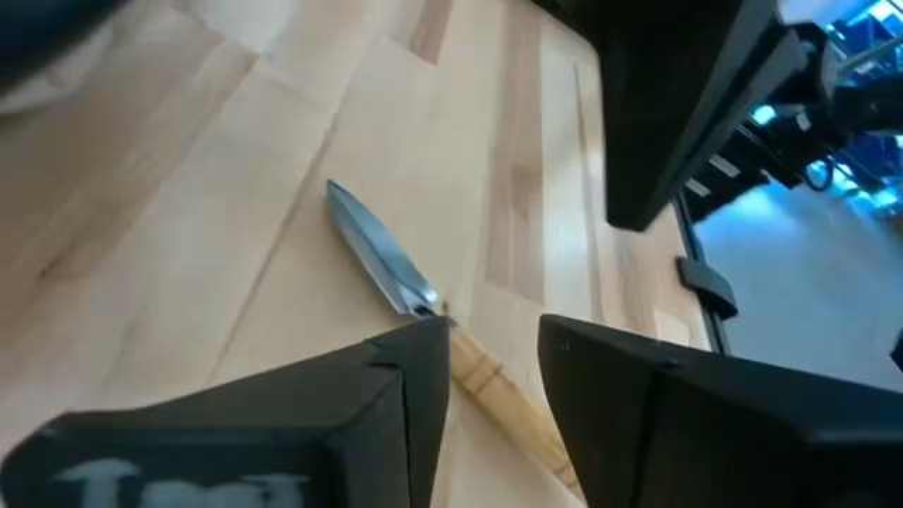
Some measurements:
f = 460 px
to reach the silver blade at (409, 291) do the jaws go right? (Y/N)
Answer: N
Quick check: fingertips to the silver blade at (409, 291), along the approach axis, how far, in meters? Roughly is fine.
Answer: 0.08m
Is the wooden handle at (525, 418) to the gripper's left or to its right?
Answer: right
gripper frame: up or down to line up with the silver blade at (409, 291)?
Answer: down
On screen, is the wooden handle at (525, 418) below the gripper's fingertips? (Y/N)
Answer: Y
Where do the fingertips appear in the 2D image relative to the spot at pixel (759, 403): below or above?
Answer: above
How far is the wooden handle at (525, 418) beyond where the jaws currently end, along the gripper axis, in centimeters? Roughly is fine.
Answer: 5cm
